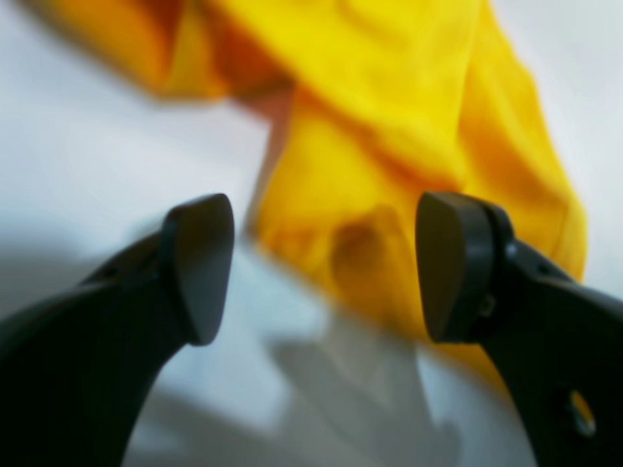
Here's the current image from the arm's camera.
Give me the depth of point [365, 126].
Options: 7 cm | 14 cm
14 cm
I want to know how far point [11, 115] is from the camera.
Options: 17 cm | 12 cm
12 cm
Depth estimate for point [231, 161], please.
Options: 6 cm | 3 cm | 13 cm
13 cm
depth of point [237, 294]
Options: 6 cm | 13 cm
13 cm
